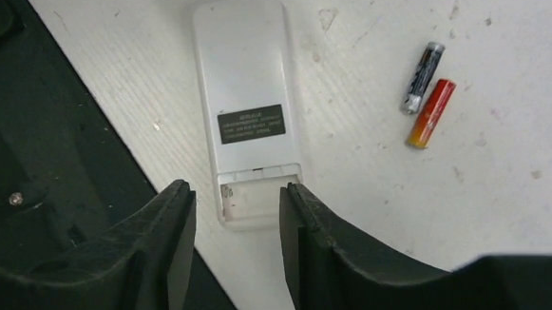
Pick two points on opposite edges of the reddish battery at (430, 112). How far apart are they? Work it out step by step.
Actual size ≈ 4.2 cm
Edge pixels: (414, 146), (447, 80)
Size in the image = √((447 - 414)² + (146 - 80)²) = 74 px
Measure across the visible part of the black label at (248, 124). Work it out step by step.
Actual size ≈ 3.7 cm
Edge pixels: (219, 130), (283, 118)
Size in the image = √((283 - 219)² + (130 - 118)²) = 65 px
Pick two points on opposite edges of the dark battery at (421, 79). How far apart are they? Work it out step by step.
Actual size ≈ 4.4 cm
Edge pixels: (408, 113), (436, 43)
Size in the image = √((436 - 408)² + (113 - 43)²) = 75 px
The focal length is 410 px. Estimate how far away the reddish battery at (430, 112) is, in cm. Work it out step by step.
Depth = focal length × actual size / size in the image = 410 × 4.2 / 74 = 23.3 cm
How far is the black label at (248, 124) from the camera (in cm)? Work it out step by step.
Depth = focal length × actual size / size in the image = 410 × 3.7 / 65 = 23.3 cm
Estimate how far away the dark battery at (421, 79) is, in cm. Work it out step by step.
Depth = focal length × actual size / size in the image = 410 × 4.4 / 75 = 24.1 cm
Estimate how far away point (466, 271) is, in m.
0.036
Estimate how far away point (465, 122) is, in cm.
24.4
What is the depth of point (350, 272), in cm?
6.7
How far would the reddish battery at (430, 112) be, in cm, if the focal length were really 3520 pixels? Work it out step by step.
Depth = focal length × actual size / size in the image = 3520 × 4.2 / 74 = 199.8 cm
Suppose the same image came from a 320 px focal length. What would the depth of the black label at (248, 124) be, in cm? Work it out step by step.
Depth = focal length × actual size / size in the image = 320 × 3.7 / 65 = 18.2 cm
